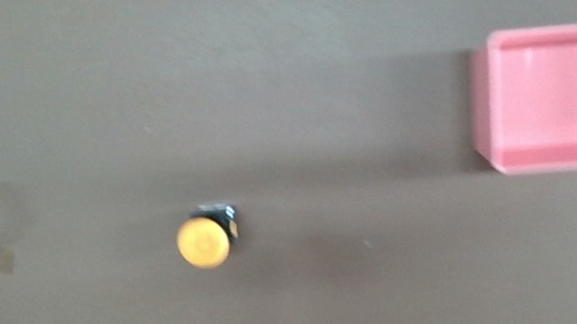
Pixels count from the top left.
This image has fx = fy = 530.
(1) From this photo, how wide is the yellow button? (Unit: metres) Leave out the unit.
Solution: 0.040
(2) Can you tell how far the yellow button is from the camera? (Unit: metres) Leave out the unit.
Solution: 0.420
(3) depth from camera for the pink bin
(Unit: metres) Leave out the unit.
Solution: 0.477
